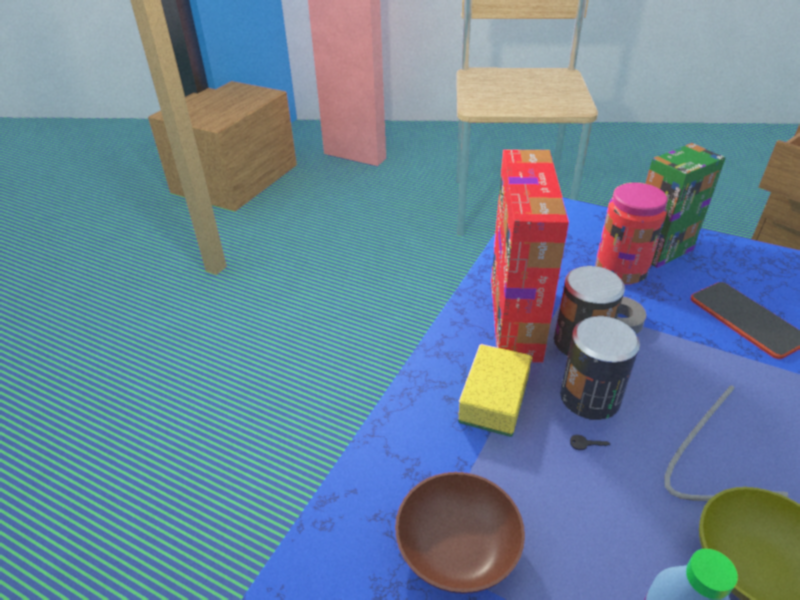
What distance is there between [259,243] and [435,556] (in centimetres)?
174.3

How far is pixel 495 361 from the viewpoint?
30.39 inches

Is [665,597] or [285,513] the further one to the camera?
[285,513]

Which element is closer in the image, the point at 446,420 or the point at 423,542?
the point at 423,542

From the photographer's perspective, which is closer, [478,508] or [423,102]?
[478,508]

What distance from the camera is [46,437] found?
156.2 cm

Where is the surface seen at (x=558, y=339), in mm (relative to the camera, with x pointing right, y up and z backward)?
(214, -53, -830)

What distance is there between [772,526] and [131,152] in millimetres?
2832

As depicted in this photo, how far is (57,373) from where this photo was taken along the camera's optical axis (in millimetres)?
1733

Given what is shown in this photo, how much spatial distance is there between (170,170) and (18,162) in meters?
0.867

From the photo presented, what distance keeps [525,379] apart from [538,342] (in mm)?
71

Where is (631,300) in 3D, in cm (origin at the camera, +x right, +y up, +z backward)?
(33.5, -0.1, -89.0)

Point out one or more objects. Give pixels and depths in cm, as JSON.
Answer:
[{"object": "sponge", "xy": [494, 390], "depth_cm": 73.5}, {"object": "box", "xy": [527, 251], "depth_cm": 71.0}]

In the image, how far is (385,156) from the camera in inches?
105.24

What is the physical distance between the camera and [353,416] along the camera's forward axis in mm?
1594

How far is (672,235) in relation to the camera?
94.7 centimetres

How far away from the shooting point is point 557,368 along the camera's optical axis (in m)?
0.816

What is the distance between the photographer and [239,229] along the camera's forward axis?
7.484ft
